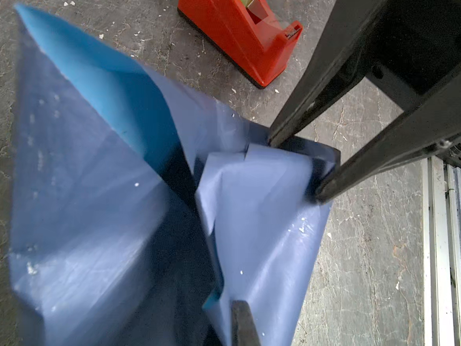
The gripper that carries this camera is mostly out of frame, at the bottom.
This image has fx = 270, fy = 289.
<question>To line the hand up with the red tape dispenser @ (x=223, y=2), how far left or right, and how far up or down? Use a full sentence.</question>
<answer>To center the red tape dispenser @ (x=223, y=2) on the tool axis, the gripper moves 0.9 centimetres left and 11.3 centimetres up.</answer>
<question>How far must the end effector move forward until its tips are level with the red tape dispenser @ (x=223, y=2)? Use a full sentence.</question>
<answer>Projected onto the approach axis, the distance from the fingertips to the red tape dispenser @ (x=223, y=2) comes to 28.8 centimetres.</answer>
